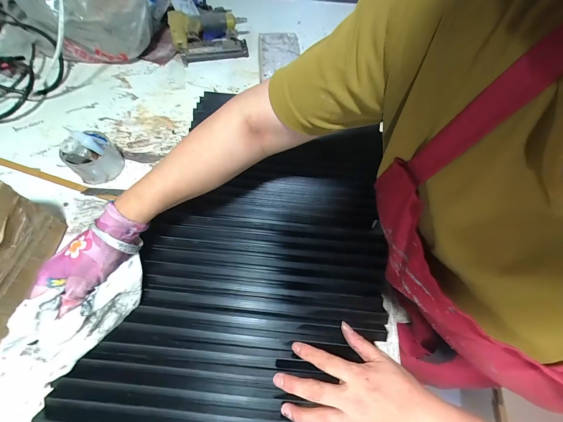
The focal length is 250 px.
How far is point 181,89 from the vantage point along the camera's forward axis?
0.629 meters

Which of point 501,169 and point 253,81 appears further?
point 253,81

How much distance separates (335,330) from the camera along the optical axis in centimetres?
31.8

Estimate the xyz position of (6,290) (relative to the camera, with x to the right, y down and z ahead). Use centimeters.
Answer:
(-36.0, 10.4, 32.7)

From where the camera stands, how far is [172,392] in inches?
10.98

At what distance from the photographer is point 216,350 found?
30.4 cm

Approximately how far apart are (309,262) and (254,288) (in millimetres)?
86

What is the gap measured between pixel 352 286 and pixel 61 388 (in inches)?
14.21

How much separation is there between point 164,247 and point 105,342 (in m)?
0.129

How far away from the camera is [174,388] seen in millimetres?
281

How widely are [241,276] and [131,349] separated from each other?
15.3cm

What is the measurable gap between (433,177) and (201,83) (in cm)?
62.4

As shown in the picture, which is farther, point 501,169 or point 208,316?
point 208,316

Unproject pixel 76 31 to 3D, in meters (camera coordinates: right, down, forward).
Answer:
(-0.470, -0.413, 0.573)

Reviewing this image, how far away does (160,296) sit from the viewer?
330 mm

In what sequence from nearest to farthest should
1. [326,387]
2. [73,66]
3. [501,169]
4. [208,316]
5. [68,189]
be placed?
[501,169], [326,387], [208,316], [68,189], [73,66]

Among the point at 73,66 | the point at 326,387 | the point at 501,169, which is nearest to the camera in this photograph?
the point at 501,169

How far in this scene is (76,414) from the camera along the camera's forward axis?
26.7cm

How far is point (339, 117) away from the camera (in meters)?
0.246

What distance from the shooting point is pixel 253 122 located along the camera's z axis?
0.919 feet

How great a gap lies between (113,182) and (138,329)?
0.314 metres

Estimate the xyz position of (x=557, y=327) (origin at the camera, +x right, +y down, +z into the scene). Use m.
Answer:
(0.174, 0.074, 0.157)

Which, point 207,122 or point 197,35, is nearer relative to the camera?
point 207,122
